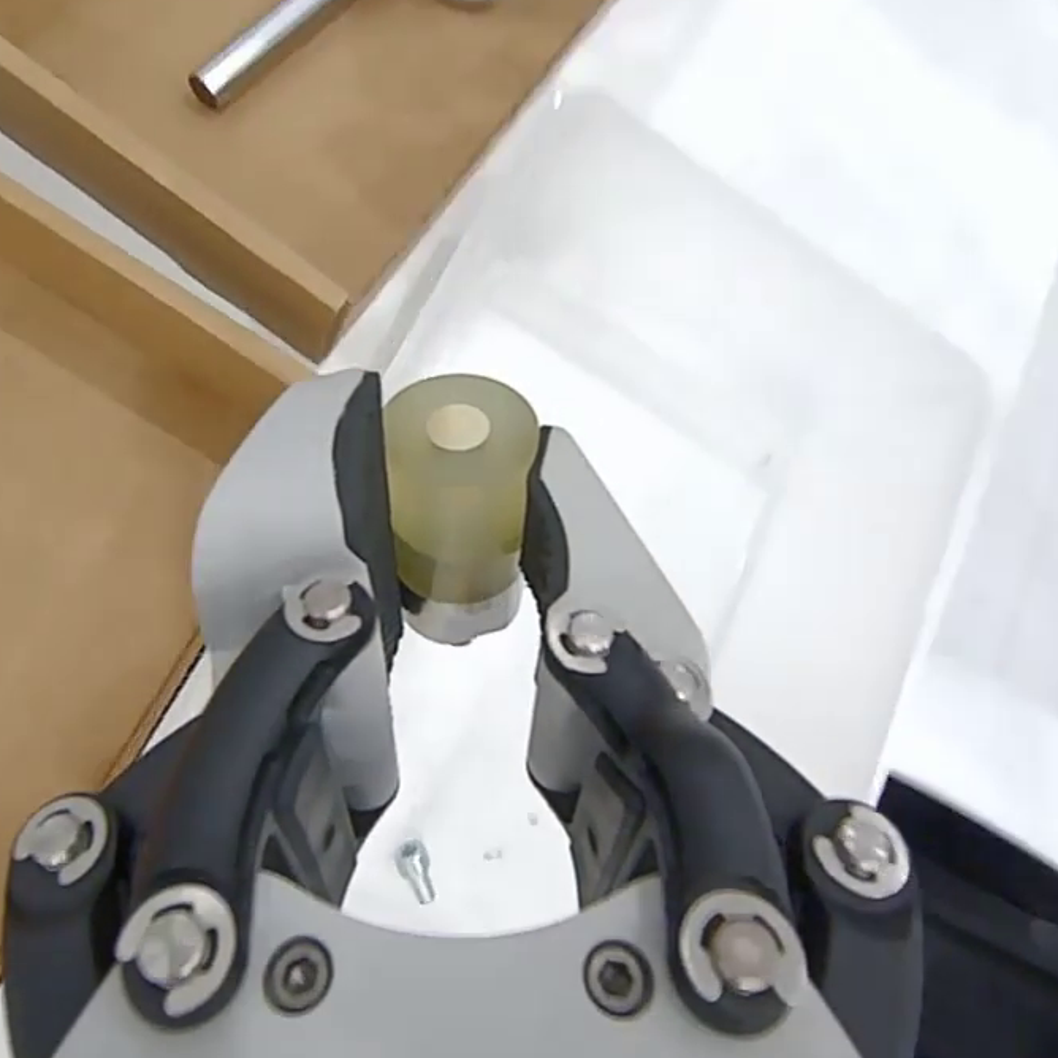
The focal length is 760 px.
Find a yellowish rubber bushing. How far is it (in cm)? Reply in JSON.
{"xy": [456, 531], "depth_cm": 12.1}
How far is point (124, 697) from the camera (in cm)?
26.3
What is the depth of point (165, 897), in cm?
6.1
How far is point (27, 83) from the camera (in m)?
0.23
